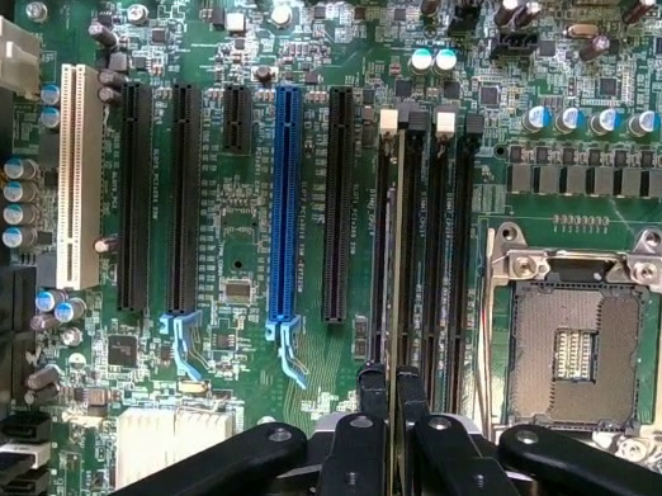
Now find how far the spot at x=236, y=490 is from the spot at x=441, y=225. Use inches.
Approx. 5.1 inches.
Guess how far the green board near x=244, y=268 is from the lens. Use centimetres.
Approx. 20.3 centimetres.
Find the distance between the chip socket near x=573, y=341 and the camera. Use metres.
Approx. 0.194 metres.
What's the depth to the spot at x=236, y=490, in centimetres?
Approx. 9.1 centimetres.
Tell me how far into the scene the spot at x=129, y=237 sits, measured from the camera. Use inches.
Approx. 7.7 inches.
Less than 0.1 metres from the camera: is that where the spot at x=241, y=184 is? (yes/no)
No.
